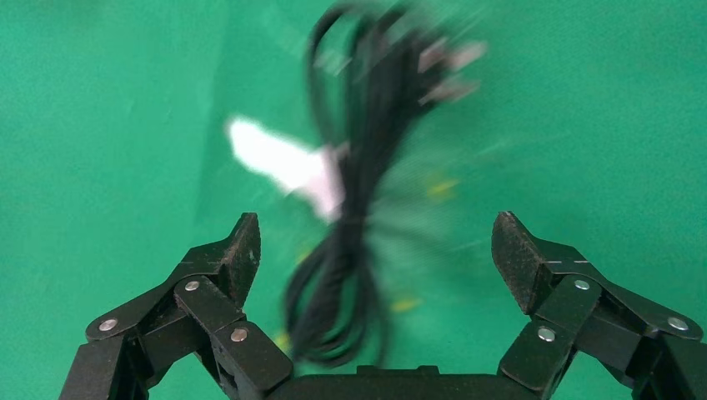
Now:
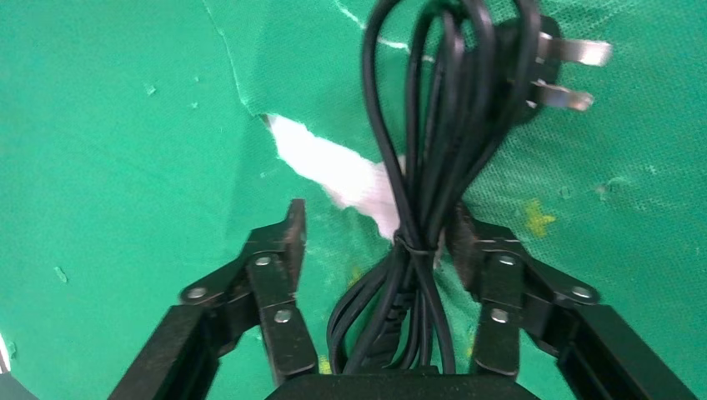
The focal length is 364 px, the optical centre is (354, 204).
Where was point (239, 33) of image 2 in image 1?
[200, 52]
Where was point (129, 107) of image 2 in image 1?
[108, 121]
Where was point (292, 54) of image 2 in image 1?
[243, 67]
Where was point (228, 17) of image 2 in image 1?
[191, 40]
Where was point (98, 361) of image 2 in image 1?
hidden
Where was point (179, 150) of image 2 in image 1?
[152, 155]
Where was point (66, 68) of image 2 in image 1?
[54, 90]
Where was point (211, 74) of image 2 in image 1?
[178, 88]
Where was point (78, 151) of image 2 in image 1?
[63, 163]
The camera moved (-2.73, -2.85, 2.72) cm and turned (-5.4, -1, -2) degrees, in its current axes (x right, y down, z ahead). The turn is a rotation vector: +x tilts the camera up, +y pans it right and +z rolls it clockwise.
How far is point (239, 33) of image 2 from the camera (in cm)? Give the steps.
Same point in image 1: (200, 52)
Lens distortion: small
Without the rotation = (200, 52) rotated by (5.4, 1, 2) degrees = (207, 6)
Shift in x = 207 - 239 = -32 px
Pixels from centre = 207 - 354 = -147 px
Depth = (focal length · move right - pixels from centre · move ahead) / shift = (364 · (-2.73) - (-147) · 2.72) / (-32) = (-993.72 - (-399.84)) / (-32) = -593.88 / (-32) = 18.6 cm
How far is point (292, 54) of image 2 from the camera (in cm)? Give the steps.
Same point in image 1: (243, 67)
Lens distortion: small
Without the rotation = (243, 67) rotated by (5.4, 1, 2) degrees = (251, 23)
Shift in x = 251 - 292 = -41 px
Pixels from centre = 251 - 354 = -103 px
Depth = (focal length · move right - pixels from centre · move ahead) / shift = (364 · (-2.73) - (-103) · 2.72) / (-41) = (-993.72 - (-280.16)) / (-41) = -713.56 / (-41) = 17.4 cm
